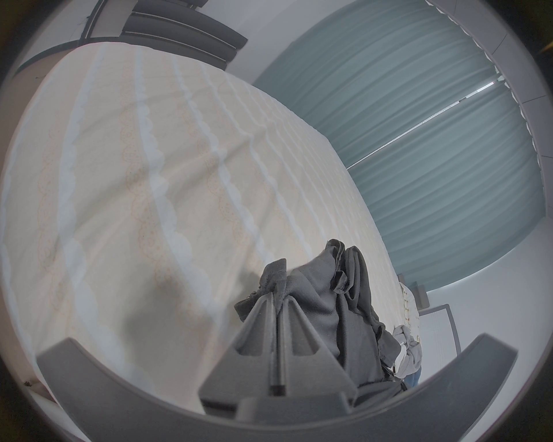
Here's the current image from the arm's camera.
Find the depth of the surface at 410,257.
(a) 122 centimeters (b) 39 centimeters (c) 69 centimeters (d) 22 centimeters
(a)
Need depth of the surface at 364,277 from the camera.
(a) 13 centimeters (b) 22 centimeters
(b)
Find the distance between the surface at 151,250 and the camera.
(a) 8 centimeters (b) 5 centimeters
(a)
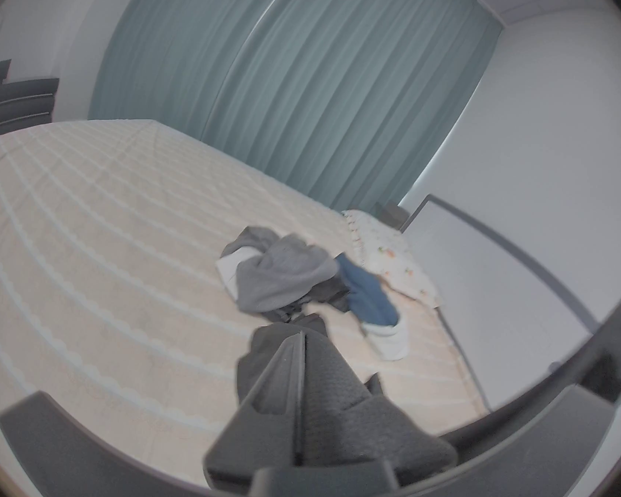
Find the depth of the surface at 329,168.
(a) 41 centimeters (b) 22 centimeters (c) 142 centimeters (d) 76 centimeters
(c)
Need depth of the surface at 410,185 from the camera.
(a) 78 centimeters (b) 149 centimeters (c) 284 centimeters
(b)
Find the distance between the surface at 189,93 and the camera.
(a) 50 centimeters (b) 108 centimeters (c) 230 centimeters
(b)
